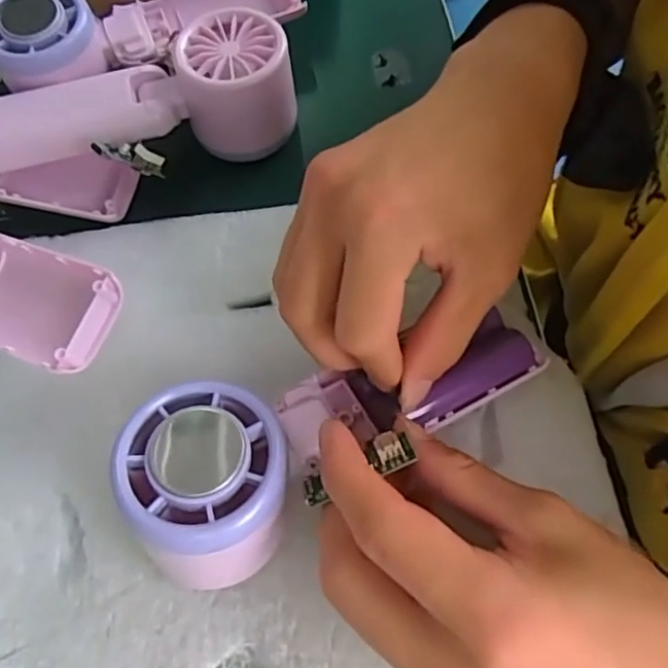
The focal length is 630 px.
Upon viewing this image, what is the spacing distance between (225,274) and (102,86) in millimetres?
113

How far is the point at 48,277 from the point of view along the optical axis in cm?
25.1

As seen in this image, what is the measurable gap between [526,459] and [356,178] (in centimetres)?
13.3

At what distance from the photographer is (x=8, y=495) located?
253mm

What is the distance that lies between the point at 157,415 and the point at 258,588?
78 millimetres

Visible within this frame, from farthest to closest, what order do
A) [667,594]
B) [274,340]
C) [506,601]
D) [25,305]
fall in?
[274,340] → [25,305] → [667,594] → [506,601]

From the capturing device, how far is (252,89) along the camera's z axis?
11.06 inches

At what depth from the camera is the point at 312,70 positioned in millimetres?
362

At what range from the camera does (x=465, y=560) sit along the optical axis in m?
0.169

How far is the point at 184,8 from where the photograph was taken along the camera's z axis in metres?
0.338

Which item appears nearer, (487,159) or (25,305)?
(487,159)

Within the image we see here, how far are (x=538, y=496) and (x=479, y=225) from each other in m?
0.087

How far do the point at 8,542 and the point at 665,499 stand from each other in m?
0.259

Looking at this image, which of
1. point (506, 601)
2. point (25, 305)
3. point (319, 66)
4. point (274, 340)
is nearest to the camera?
point (506, 601)

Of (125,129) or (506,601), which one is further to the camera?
(125,129)

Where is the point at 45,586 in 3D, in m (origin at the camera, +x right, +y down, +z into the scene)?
(-0.108, 0.093, 0.239)

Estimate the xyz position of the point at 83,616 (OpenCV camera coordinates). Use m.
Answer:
(-0.091, 0.102, 0.235)

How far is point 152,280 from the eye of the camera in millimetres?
287

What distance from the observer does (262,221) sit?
299 millimetres

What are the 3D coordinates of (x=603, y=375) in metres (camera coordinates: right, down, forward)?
(0.125, 0.018, 0.300)

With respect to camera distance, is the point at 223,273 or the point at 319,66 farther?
the point at 319,66

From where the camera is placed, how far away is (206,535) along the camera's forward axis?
19.0 centimetres

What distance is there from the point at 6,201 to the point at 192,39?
120 millimetres
